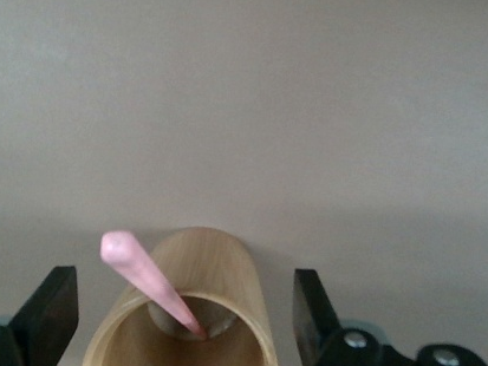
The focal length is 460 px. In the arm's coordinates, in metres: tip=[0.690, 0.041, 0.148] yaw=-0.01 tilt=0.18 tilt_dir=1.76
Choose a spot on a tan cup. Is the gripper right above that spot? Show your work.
Tan cup: pixel (141, 357)
Spot straight below the gripper: (209, 220)
Error right in the image: about -0.035 m
Error up in the image: about -0.064 m
Image right, in the arm's axes = (cos(yaw), sin(yaw)) = (cos(-0.01), sin(-0.01)) = (1.000, -0.010)
Image up, in the arm's axes = (-sin(yaw), cos(yaw)) = (0.010, 1.000)
Move = error right * image right + error up * image up = -0.035 * (1.000, -0.010) + (-0.064) * (0.010, 1.000) = (-0.036, -0.064) m
Target = tip + move = (0.690, 0.041) + (-0.036, -0.064) = (0.654, -0.023) m
Length of the move = sqrt((-0.036)^2 + (-0.064)^2) = 0.073 m
Lined up (within 0.02 m)? 0.073 >= 0.02, so no
